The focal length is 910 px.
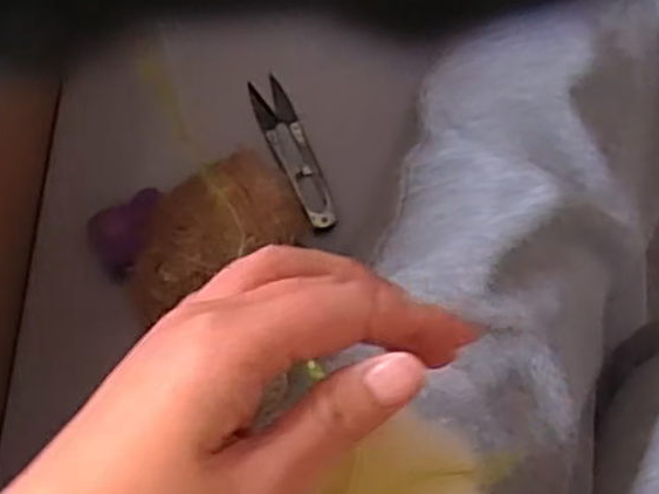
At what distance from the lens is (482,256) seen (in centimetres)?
37.5

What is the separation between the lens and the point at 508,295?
0.378 meters

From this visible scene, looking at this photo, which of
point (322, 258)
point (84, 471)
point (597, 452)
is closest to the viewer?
point (84, 471)

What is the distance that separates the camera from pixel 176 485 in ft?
0.700

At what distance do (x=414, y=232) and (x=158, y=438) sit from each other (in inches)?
8.90

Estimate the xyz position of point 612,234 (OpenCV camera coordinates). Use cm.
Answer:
(12.9, -0.6, 42.1)

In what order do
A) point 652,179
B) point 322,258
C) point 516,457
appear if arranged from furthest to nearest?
point 652,179 > point 516,457 > point 322,258

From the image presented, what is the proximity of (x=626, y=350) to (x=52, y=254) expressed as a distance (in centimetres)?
32.5

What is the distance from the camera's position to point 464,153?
431 mm

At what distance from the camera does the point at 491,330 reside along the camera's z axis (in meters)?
0.376

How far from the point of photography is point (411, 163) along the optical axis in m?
0.452

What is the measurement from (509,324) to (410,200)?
89 millimetres

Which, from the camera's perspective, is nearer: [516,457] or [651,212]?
[516,457]

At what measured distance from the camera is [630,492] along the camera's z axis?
1.339ft

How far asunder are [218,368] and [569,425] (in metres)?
0.219

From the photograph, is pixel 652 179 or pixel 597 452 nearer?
pixel 597 452

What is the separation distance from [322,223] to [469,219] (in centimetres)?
12.9

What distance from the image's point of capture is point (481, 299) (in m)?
0.374

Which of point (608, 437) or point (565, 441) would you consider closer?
point (565, 441)

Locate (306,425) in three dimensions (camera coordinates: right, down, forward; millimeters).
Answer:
(-6, 45, 227)

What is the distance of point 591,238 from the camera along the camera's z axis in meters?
0.412

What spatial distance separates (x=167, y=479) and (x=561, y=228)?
0.776 ft

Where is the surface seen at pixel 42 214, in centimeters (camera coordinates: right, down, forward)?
(-16.6, -1.9, 52.0)
